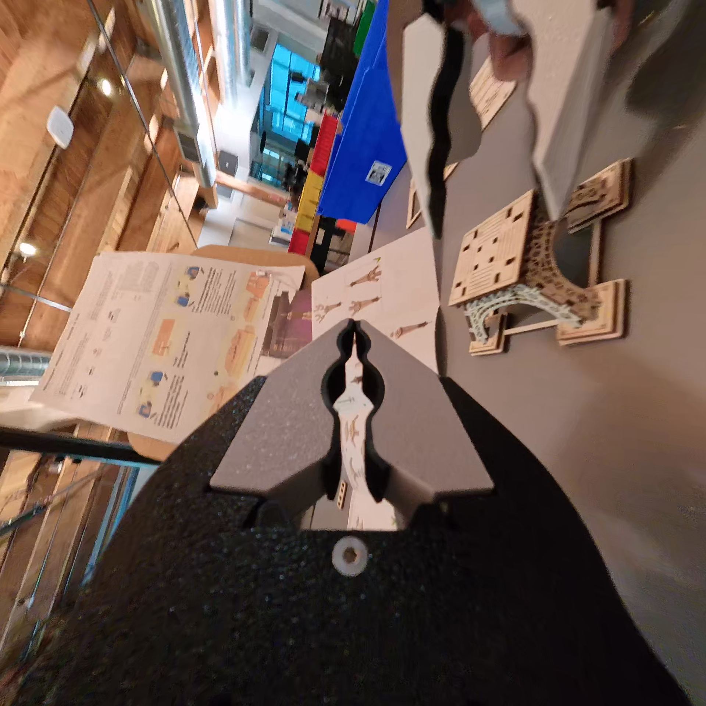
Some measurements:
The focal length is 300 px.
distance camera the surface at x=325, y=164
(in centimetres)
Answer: 194.4
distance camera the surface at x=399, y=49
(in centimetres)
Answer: 15.4
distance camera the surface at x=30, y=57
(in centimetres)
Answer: 257.0
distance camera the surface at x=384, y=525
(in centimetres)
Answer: 25.2
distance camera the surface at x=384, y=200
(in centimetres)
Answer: 53.0
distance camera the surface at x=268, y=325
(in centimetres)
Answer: 43.3
